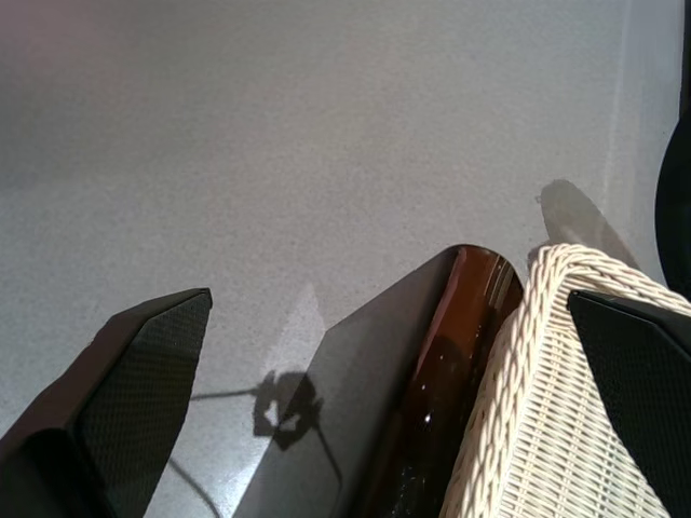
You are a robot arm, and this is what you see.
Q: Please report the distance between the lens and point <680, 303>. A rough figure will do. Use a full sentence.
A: The distance between the lens and point <680, 303> is 240 mm.
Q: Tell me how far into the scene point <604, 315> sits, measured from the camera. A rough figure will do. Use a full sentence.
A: The photo places point <604, 315> at a depth of 84 mm.
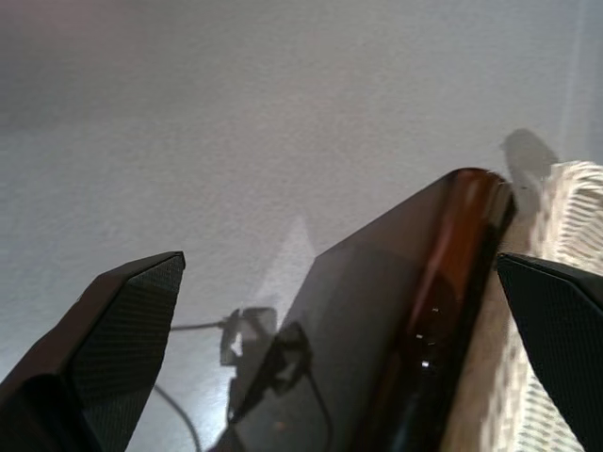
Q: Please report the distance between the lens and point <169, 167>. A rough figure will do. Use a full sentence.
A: The distance between the lens and point <169, 167> is 643 mm.
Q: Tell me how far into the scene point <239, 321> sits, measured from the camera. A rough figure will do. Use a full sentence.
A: The photo places point <239, 321> at a depth of 567 mm.
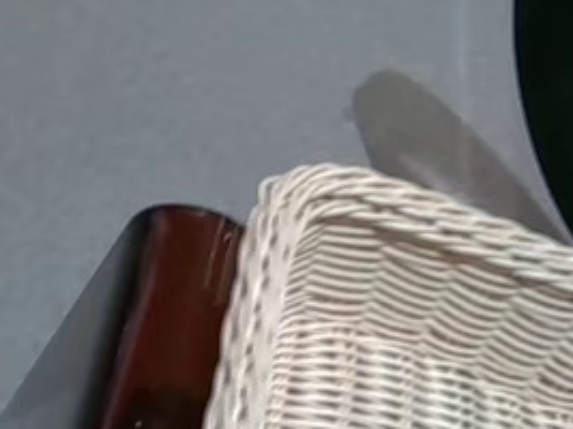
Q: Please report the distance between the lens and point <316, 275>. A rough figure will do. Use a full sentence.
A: The distance between the lens and point <316, 275> is 287 mm.
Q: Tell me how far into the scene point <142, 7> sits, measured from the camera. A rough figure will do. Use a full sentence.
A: The photo places point <142, 7> at a depth of 854 mm.
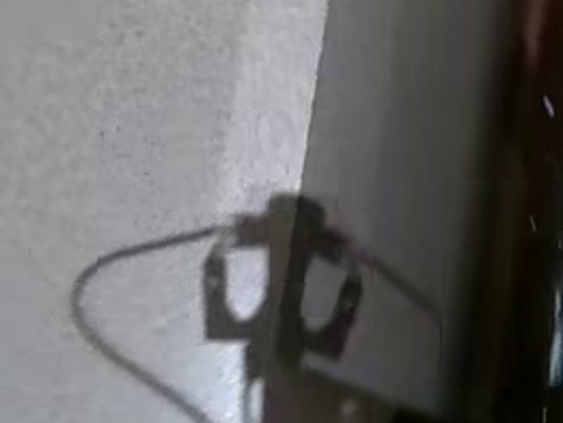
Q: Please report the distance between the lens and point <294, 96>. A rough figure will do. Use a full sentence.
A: The distance between the lens and point <294, 96> is 608 mm.
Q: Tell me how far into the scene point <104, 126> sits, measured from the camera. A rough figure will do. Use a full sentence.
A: The photo places point <104, 126> at a depth of 605 mm.
